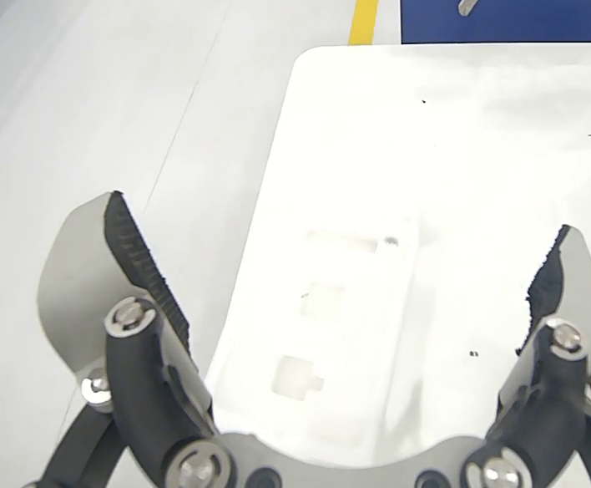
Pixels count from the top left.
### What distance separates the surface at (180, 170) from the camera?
147.1 cm

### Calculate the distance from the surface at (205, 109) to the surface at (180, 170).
28.6 cm

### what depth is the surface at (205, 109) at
157.3 cm

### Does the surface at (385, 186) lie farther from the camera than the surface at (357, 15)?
no

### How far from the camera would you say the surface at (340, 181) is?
58.7 cm

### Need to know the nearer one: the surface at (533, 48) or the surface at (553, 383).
the surface at (553, 383)

